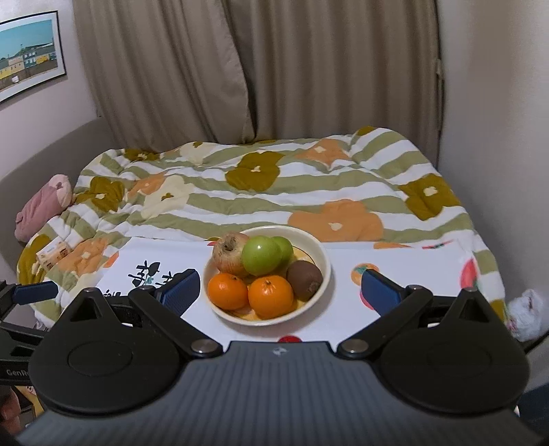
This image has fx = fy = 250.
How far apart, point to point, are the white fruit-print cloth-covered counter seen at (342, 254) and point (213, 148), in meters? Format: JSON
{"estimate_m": 1.081}
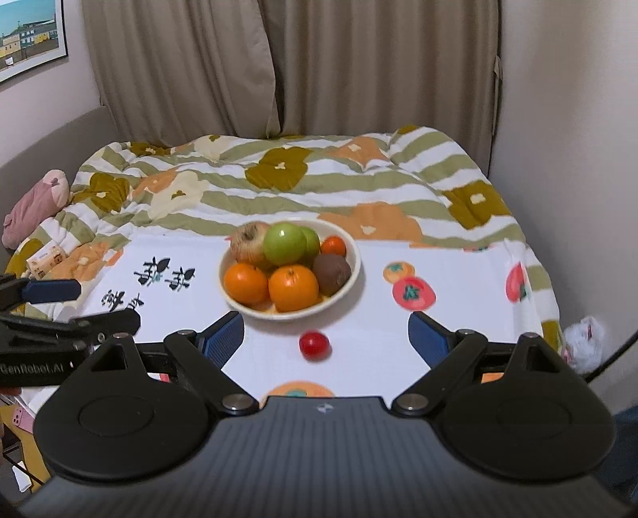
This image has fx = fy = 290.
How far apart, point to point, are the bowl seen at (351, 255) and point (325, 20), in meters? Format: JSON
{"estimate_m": 1.170}
